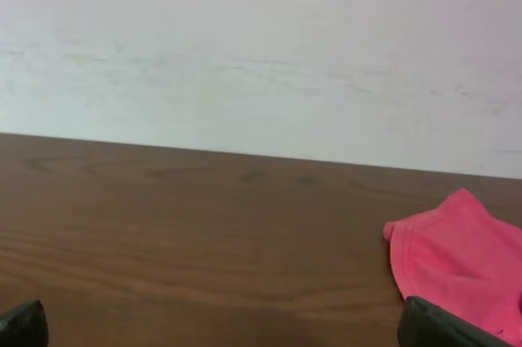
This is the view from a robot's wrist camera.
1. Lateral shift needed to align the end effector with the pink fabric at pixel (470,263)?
right: 24.9cm
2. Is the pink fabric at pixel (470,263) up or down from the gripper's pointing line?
down
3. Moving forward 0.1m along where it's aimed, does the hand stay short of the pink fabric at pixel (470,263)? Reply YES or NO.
YES
